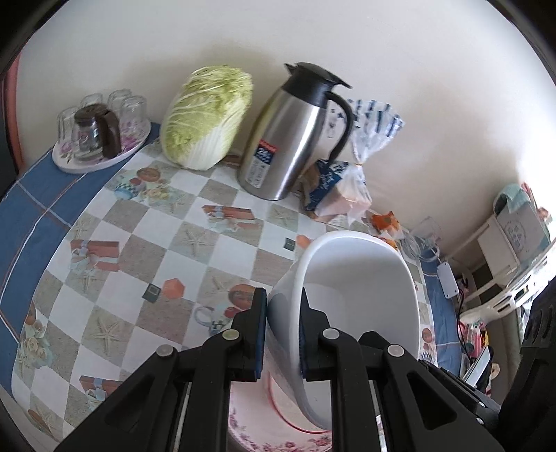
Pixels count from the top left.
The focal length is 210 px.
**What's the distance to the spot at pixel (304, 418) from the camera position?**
188 millimeters

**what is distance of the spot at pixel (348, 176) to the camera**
380 millimeters

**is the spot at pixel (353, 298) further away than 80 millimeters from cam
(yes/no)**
yes

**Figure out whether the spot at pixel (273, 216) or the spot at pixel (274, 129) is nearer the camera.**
the spot at pixel (274, 129)

